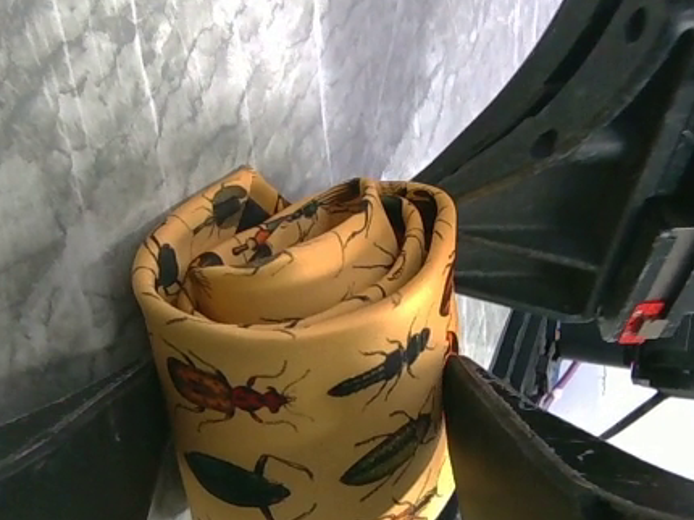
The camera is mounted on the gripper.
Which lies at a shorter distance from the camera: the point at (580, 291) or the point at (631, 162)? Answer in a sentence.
Of the point at (580, 291) and the point at (631, 162), the shallower in depth is the point at (631, 162).
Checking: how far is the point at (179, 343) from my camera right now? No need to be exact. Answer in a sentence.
The range from the camera to the point at (179, 343) is 114 millimetres.
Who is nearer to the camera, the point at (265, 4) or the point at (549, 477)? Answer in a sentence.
Comparing the point at (265, 4) and the point at (549, 477), the smaller distance from the camera belongs to the point at (549, 477).
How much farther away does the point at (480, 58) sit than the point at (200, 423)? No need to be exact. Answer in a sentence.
The point at (480, 58) sits deeper in the scene than the point at (200, 423), by 213 millimetres.
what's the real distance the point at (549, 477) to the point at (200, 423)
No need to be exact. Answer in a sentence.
The straight-line distance between the point at (549, 477) and the point at (200, 423) is 69 millimetres.
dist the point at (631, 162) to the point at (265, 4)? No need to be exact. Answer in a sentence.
The distance separating the point at (631, 162) and the point at (265, 4) is roughly 104 millimetres.
